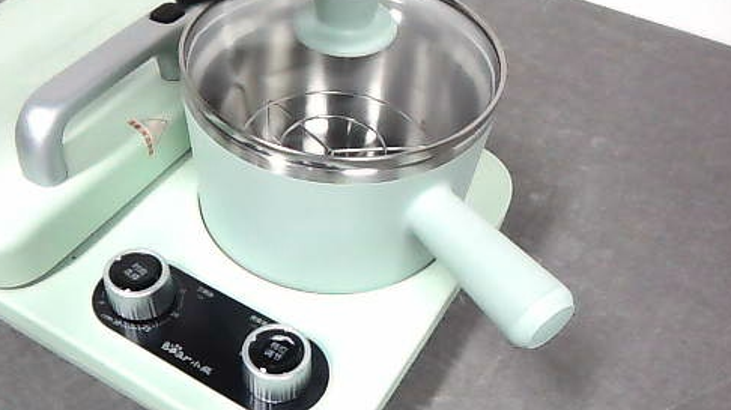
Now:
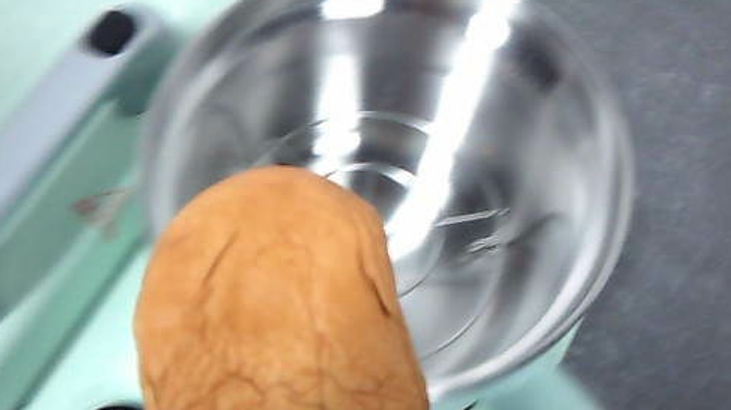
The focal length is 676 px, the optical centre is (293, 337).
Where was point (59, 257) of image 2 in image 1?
[117, 149]
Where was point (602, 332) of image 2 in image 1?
hidden
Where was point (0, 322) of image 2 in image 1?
[72, 179]
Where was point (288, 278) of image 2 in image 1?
out of view
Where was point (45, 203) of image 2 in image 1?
[113, 117]
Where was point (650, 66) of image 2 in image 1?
[551, 124]
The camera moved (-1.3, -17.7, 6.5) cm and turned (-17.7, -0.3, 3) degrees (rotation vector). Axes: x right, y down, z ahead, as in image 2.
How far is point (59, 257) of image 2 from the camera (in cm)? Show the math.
Same point in image 1: (117, 149)
Lens distortion: small
Corrected for the turn = (117, 149) rotated by (17.7, 0.3, -3) degrees = (78, -94)
Parallax in y = -94 - 257 = -351 px
Pixels from centre = -94 - 337 = -431 px
Depth = (focal length * move down - pixels from centre * move ahead) / parallax = (676 * (-17.7) - (-431) * 6.5) / (-351) = (-11965.2 - (-2801.5)) / (-351) = -9163.7 / (-351) = 26.1 cm
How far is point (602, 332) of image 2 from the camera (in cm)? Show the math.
Same point in image 1: hidden, so can't triangulate
Depth by eye ≈ 34.4 cm
